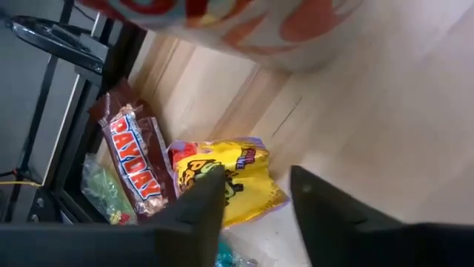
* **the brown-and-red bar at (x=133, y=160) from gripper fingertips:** 3.6 inches
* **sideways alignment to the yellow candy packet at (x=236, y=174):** left 0.4 inches
